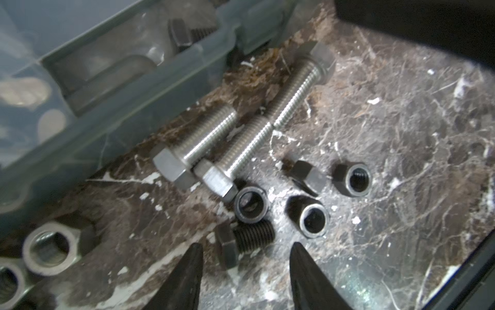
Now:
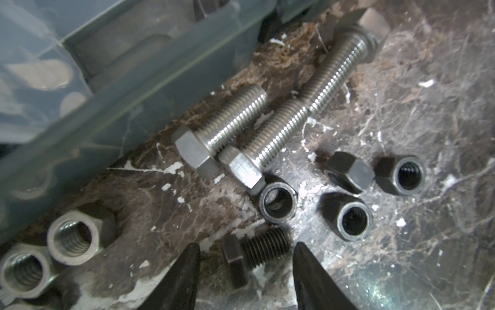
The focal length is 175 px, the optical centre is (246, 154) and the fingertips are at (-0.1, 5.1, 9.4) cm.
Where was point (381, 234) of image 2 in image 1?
[340, 231]
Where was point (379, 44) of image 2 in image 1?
[329, 71]
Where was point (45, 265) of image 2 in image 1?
[20, 277]
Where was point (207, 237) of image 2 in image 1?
[184, 241]
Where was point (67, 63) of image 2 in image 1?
[45, 81]
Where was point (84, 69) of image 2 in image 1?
[62, 86]
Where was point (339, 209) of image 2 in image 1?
[301, 211]
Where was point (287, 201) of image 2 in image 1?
[259, 204]
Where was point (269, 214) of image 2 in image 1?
[244, 215]
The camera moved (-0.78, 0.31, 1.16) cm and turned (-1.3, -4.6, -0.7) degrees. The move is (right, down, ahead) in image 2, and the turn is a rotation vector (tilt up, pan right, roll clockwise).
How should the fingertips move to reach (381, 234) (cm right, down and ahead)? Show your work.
Same point in image 1: (340, 231)
Lens distortion: small
Without the rotation = (340, 231) rotated by (1.3, 4.6, 0.7) degrees = (357, 231)
Shift in x = 357 − 381 = -24 px
Pixels from centre = 357 − 246 = 111 px
Depth = (focal length × move right − pixels from centre × move ahead) ÷ shift = (175 × (-0.78) − 111 × 1.16) ÷ (-24) = (-136.5 − 128.76) ÷ (-24) = -265.26 ÷ (-24) = 11.1 cm
Right of the camera ≈ 8.7 cm
Down from the camera ≈ 4.7 cm
From the fingertips = (right, down, depth) − fingertips = (8.7, 4.7, 11.1) − (-0.1, 5.1, 9.4) = (8.8, -0.4, 1.7) cm
Between the fingers? no
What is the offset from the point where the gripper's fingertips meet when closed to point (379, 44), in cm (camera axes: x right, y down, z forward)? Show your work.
Same point in image 1: (329, 71)
Lens distortion: small
Without the rotation = (329, 71) rotated by (1.3, 4.6, 0.7) degrees = (349, 63)
Shift in x = 349 − 379 = -30 px
Pixels from centre = 349 − 246 = 103 px
Depth = (focal length × move right − pixels from centre × move ahead) ÷ shift = (175 × (-0.78) − 103 × 1.16) ÷ (-30) = (-136.5 − 119.48) ÷ (-30) = -255.98 ÷ (-30) = 8.5 cm
Right of the camera ≈ 6.5 cm
Down from the camera ≈ -5.0 cm
From the fingertips = (right, down, depth) − fingertips = (6.5, -5.0, 8.5) − (-0.1, 5.1, 9.4) = (6.6, -10.1, -0.9) cm
Between the fingers? no
